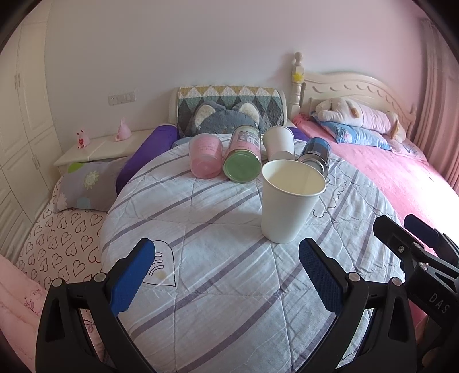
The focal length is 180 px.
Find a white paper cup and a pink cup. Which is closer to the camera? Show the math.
White paper cup: at (288, 201), depth: about 16.2 cm
Pink cup: at (205, 156), depth: about 29.1 cm
Depths: 16.2 < 29.1
Closer: white paper cup
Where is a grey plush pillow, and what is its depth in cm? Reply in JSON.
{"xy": [223, 118], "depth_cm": 89.3}
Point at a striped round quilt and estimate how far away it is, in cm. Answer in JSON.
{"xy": [218, 273], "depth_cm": 17.6}
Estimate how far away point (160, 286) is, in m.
0.158
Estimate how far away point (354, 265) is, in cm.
16.7
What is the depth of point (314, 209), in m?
0.256
